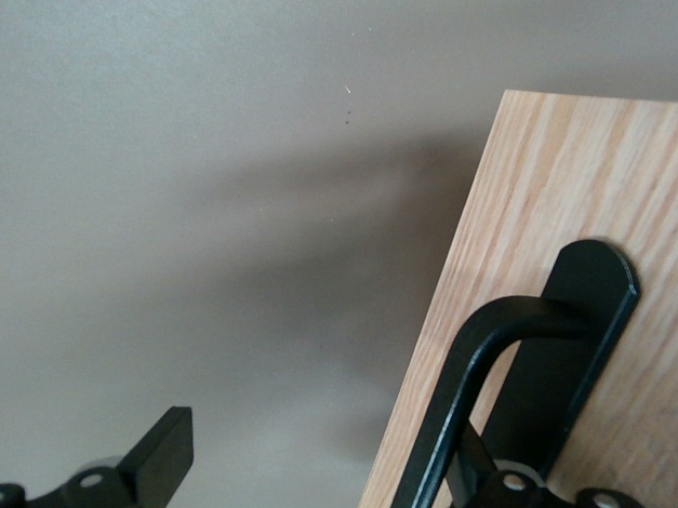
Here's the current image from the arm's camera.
Point to the handle.
Answer: (470, 373)
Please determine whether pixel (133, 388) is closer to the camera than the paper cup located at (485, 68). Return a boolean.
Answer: Paper cup not visible.
